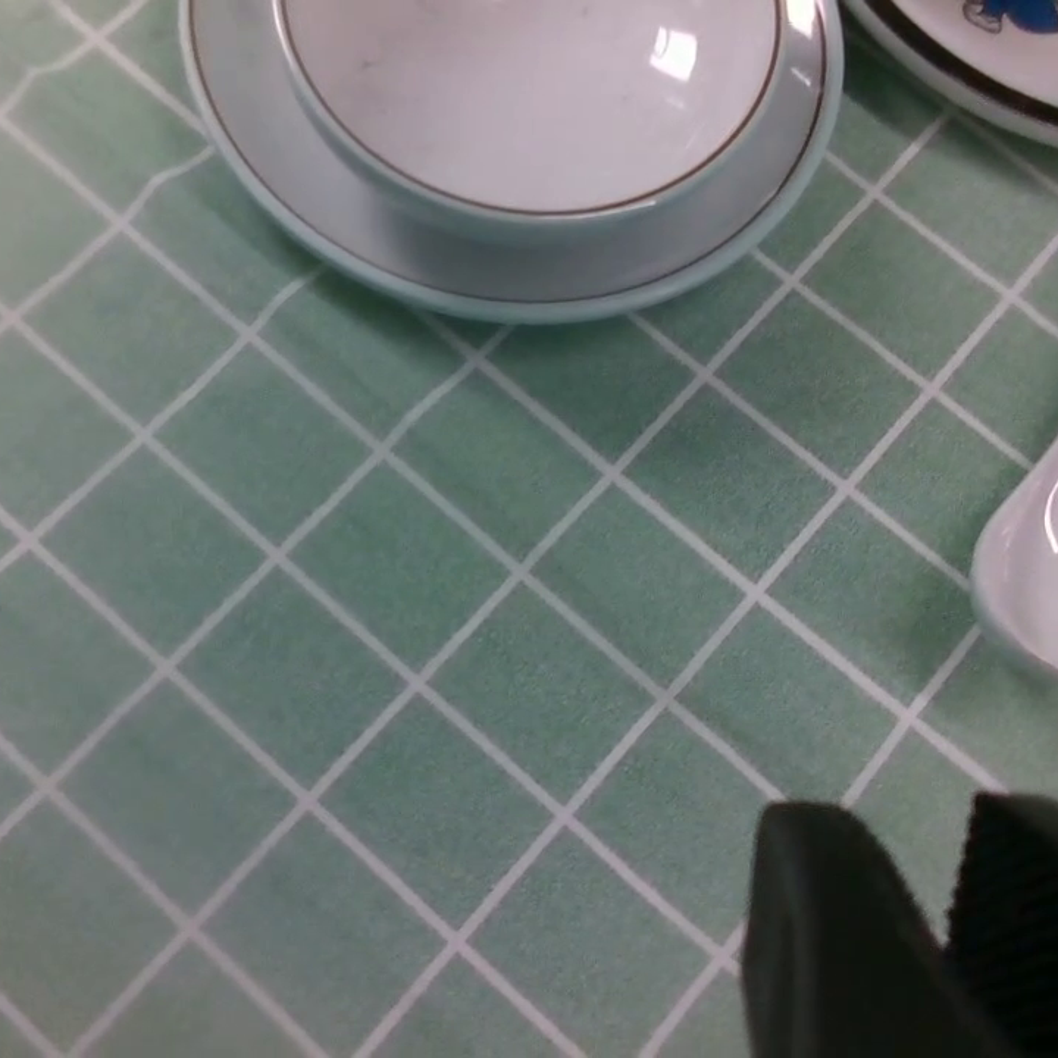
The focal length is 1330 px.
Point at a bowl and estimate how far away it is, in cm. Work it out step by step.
Pixel: (535, 115)
Edges: (312, 120), (758, 120)
Size in pixels = 758 - 312 = 446 px
Physical size ~ 11.1 cm
Depth = focal length * physical size / size in pixels = 1330 * 11.1 / 446 = 33.1 cm
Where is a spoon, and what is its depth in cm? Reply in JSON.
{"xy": [1038, 575], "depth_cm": 34.0}
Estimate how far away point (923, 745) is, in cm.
33.5
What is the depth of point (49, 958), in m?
0.304
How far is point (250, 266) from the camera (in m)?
0.362
